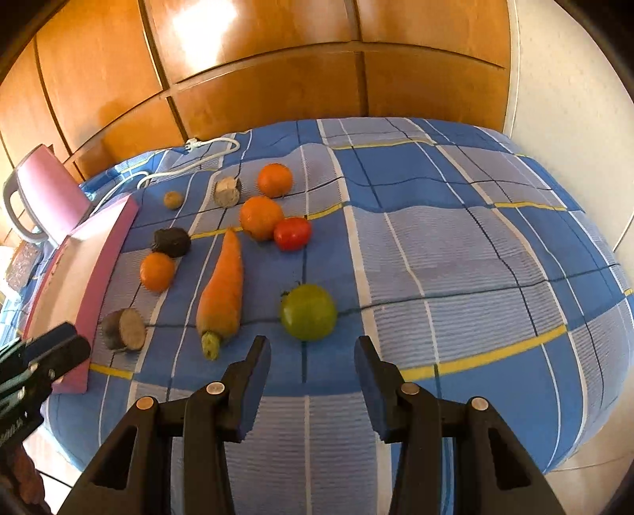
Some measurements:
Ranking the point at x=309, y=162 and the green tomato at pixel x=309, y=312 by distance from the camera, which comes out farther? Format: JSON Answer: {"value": "point at x=309, y=162"}
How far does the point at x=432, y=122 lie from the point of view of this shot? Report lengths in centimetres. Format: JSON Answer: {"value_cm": 36}
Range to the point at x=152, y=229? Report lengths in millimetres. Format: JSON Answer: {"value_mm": 268}
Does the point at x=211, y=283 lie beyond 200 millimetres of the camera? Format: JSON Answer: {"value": false}
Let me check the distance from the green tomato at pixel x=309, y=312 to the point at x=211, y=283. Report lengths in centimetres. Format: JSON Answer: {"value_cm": 8}
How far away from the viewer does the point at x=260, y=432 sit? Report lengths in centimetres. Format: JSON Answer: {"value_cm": 11}
